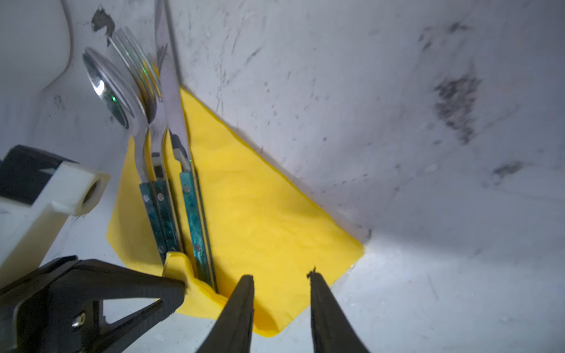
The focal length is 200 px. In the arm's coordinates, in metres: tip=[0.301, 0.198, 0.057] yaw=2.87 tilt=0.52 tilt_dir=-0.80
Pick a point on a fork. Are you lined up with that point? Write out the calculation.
Fork: pixel (124, 42)
Spot straight below the gripper: (302, 242)
Offset right in the picture: about -0.153 m
Offset up in the picture: about 0.131 m
Picture right, in the arm's axes = (cos(yaw), sin(yaw)) = (cos(2.87), sin(2.87)) = (-0.963, 0.268)
Picture up, in the arm's axes = (-sin(yaw), cos(yaw)) = (-0.268, -0.963)
Move = offset right * picture right + offset up * picture up = -0.153 * (-0.963, 0.268) + 0.131 * (-0.268, -0.963) = (0.112, -0.167) m
New position = tip + move = (0.301, 0.198) + (0.112, -0.167) = (0.413, 0.031) m
Length of the move = sqrt(0.112^2 + (-0.167)^2) = 0.201 m
Lined up (within 0.02 m)? 0.201 >= 0.02, so no
